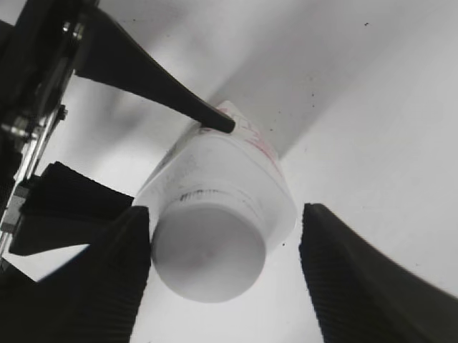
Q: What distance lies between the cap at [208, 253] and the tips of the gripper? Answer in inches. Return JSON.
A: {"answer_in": 0.5}
